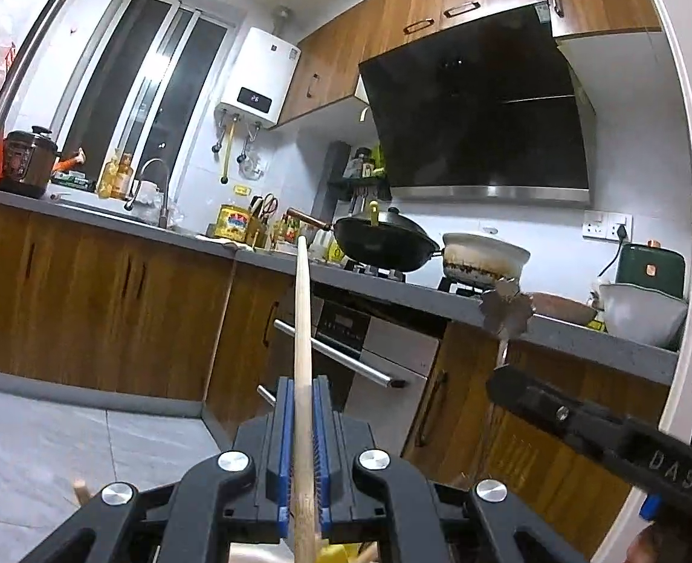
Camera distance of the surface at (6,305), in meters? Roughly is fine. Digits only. 0.94
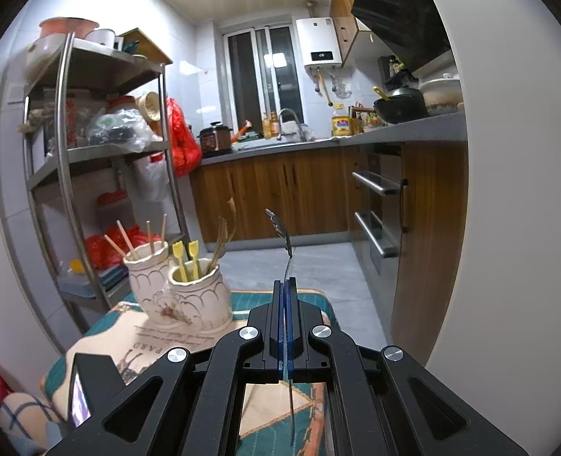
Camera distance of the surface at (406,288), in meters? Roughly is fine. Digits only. 0.58
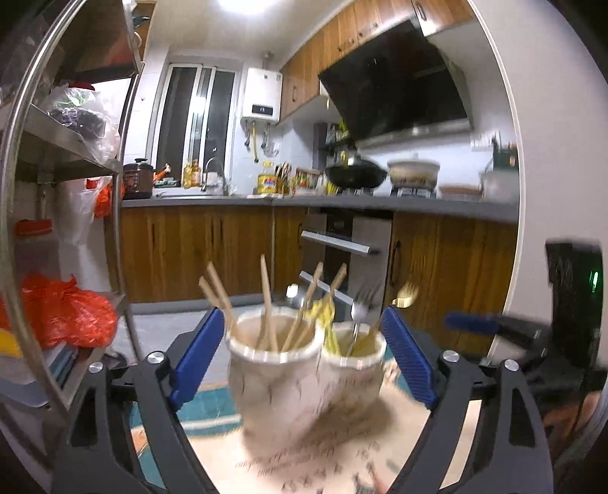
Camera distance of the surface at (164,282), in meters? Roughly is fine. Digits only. 1.36
